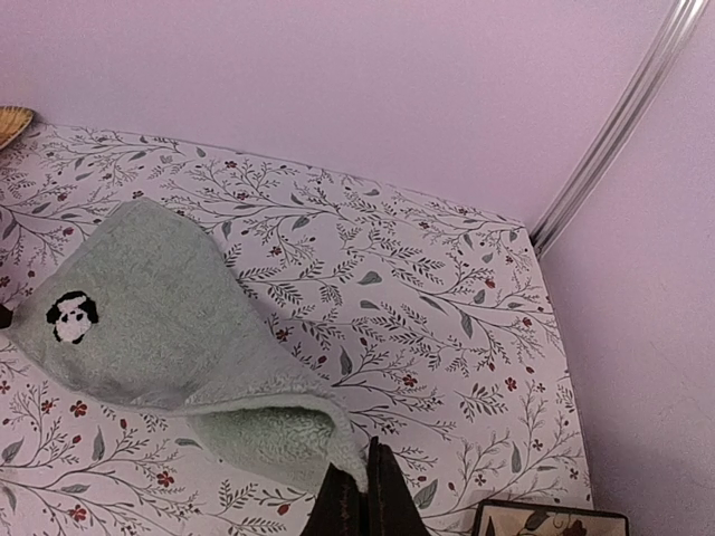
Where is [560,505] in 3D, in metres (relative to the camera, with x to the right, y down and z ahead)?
(0.215, 0.256, 0.311)

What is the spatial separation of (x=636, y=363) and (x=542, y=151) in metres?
0.337

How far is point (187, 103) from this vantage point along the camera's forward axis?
49.5cm

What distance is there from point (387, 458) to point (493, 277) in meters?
0.468

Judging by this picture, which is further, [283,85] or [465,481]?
[283,85]

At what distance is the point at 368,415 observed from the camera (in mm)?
342

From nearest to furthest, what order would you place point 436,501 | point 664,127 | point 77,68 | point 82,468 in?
point 82,468
point 436,501
point 664,127
point 77,68

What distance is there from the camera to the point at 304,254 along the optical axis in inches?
17.89

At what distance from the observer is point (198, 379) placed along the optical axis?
0.309m

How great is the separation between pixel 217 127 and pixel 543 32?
1.590 feet

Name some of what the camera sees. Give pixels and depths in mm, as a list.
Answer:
- mint towel (158, 324): 336 mm

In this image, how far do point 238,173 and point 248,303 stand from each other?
227mm

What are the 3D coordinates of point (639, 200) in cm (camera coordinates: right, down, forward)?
(38.4, -8.9, 41.8)

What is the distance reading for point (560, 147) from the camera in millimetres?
512

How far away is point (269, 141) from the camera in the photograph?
544mm

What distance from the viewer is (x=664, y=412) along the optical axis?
306 mm

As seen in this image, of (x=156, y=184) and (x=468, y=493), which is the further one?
(x=156, y=184)

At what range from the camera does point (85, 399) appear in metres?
0.272
